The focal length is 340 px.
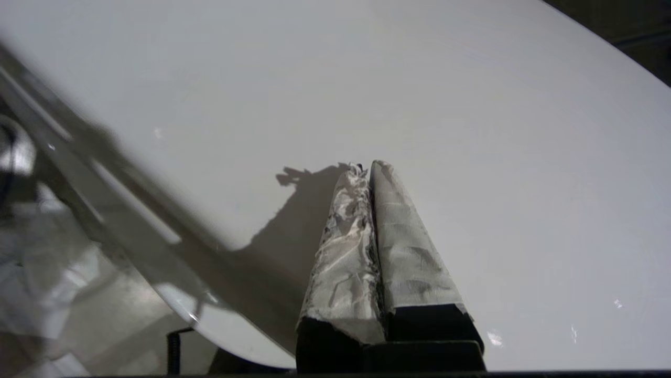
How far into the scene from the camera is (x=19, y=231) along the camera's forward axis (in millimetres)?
581

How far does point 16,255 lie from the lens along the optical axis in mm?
573

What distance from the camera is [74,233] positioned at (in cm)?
63.1

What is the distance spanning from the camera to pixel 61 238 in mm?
616
